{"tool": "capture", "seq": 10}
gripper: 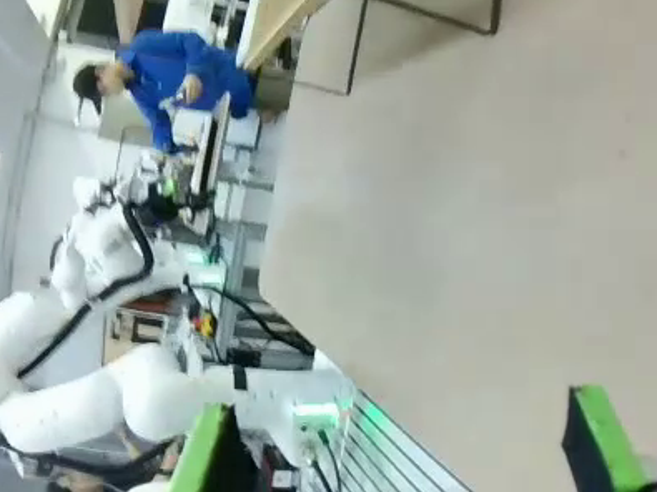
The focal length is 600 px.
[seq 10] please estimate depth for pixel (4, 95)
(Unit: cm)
468.1cm
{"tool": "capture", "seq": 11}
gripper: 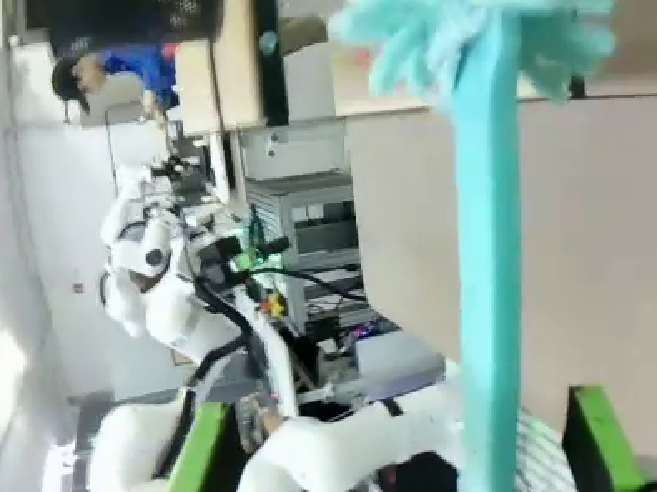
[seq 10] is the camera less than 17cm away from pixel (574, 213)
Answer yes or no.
No
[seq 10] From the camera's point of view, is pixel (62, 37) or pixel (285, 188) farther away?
Pixel (62, 37)
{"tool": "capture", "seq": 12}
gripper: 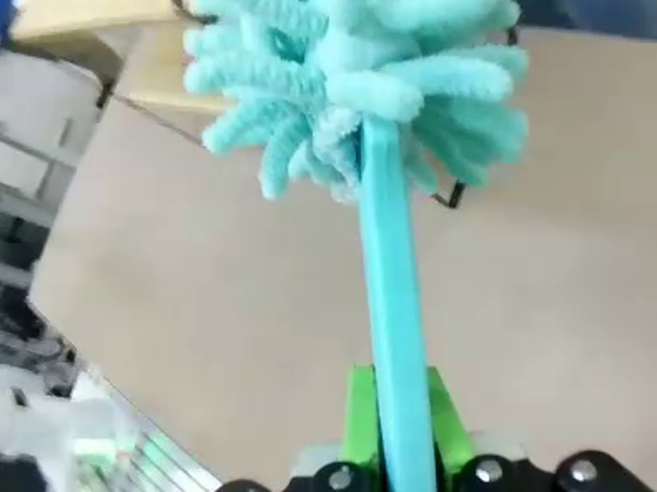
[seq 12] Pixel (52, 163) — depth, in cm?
318.0cm
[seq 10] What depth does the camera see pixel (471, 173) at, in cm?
51.4cm
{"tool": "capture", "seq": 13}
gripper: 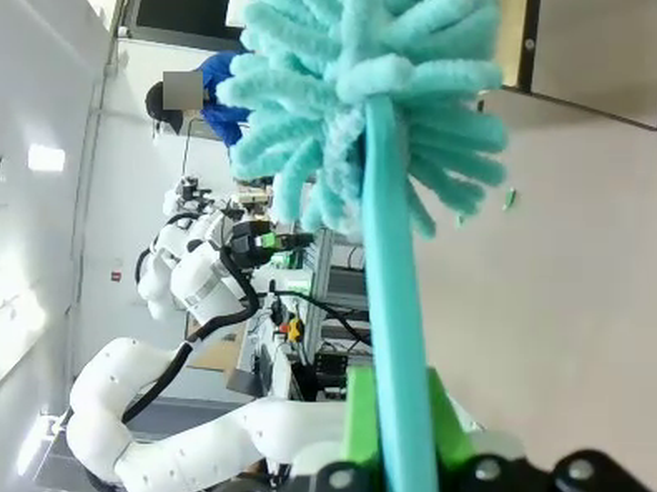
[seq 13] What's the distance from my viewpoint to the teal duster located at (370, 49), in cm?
14.8cm
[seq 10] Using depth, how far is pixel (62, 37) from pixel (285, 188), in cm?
579.6cm
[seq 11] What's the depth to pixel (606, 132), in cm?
49.6cm
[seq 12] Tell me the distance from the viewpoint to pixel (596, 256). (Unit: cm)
48.4cm
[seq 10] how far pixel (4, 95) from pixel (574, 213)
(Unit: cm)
544.7cm
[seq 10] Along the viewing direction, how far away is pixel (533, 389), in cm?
39.1cm
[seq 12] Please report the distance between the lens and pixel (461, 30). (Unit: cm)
12.8cm
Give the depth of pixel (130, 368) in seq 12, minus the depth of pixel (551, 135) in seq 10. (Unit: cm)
40.8cm
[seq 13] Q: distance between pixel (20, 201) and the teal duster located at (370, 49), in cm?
447.2cm
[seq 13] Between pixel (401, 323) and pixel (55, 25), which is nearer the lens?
Pixel (401, 323)
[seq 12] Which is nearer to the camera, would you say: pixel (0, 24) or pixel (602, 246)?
Pixel (602, 246)
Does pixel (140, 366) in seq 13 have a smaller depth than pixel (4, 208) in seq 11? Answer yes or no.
Yes
